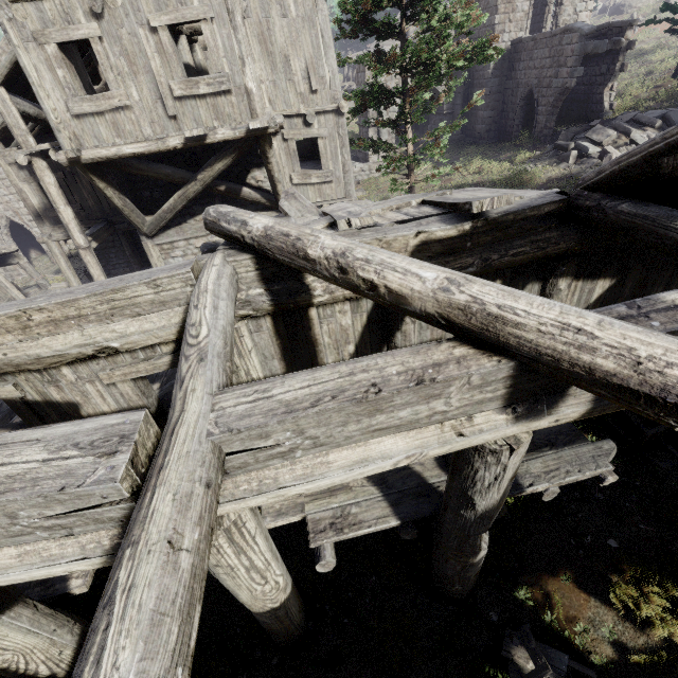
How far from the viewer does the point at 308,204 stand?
6.36 m

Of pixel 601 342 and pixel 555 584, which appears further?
pixel 555 584

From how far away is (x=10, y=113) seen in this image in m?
9.29

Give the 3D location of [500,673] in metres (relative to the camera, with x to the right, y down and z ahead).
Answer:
(1.99, 4.12, 4.18)

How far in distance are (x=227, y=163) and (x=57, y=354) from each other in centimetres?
710

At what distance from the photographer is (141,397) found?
482 cm

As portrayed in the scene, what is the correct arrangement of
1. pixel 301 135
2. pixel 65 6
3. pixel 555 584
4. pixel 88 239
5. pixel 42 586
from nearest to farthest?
pixel 42 586
pixel 555 584
pixel 65 6
pixel 301 135
pixel 88 239

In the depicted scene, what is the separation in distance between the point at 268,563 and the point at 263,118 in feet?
29.2

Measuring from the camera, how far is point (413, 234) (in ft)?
13.6

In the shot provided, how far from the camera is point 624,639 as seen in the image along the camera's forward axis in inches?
166

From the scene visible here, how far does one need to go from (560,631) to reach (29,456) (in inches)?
239

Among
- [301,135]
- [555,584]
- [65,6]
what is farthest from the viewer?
[301,135]

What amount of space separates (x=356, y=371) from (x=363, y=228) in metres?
3.05

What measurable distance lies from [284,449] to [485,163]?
21648 millimetres

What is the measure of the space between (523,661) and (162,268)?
6197 mm

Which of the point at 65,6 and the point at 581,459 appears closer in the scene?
the point at 581,459

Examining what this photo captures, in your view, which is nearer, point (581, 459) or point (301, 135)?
point (581, 459)

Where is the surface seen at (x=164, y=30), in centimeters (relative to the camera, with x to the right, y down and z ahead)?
(-371, -658, 722)

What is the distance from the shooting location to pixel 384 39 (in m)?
11.4

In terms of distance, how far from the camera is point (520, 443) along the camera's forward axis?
104 inches

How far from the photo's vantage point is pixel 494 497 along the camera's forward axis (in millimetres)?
3047

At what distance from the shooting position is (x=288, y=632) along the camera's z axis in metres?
4.51

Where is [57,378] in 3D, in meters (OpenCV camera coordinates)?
(-3.72, 0.53, 4.49)
